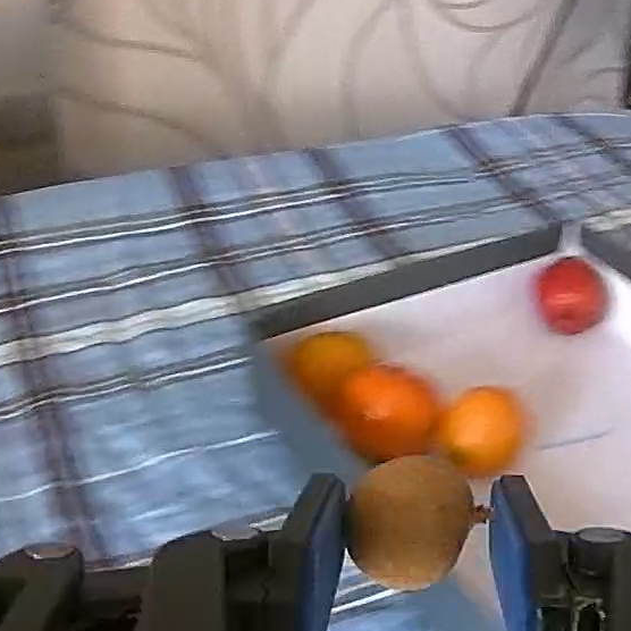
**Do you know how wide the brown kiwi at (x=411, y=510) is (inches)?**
about 0.8 inches

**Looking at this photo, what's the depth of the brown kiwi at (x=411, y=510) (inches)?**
about 5.4 inches

